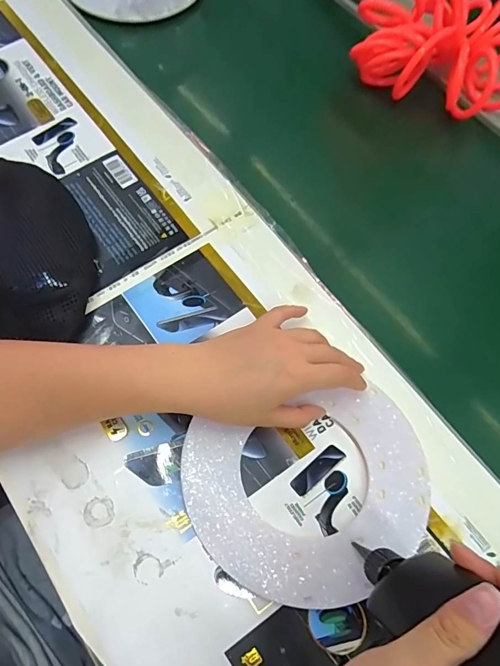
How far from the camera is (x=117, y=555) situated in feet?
0.926

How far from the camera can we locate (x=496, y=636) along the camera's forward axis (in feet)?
0.610

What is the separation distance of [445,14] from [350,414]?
46.2 cm

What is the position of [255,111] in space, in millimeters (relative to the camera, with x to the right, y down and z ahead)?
(-4, -327, 684)

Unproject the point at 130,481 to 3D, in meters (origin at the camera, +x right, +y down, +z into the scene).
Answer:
(-0.100, 0.124, 0.308)

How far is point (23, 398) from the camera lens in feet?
0.915

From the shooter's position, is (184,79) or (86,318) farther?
(184,79)

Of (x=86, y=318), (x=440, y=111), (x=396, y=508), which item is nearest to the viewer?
(x=396, y=508)

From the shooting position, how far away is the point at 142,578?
0.277 m

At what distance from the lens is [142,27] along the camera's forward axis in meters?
0.555

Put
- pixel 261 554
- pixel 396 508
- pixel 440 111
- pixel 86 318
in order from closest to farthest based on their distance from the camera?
1. pixel 261 554
2. pixel 396 508
3. pixel 86 318
4. pixel 440 111

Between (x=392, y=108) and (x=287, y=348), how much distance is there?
1.374 feet

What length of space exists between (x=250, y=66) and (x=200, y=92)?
0.274 ft

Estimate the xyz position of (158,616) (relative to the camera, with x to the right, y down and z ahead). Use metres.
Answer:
(-0.068, 0.213, 0.270)

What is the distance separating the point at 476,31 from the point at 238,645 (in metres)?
0.657

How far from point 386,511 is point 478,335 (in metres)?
0.467

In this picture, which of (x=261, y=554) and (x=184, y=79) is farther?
(x=184, y=79)

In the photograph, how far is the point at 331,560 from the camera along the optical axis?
302 mm

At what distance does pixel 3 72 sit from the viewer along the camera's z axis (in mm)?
486

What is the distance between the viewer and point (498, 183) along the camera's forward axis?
0.593m

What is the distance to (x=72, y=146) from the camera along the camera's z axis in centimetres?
45.0

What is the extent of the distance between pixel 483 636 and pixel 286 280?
303 millimetres

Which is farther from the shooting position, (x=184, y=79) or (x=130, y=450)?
(x=184, y=79)
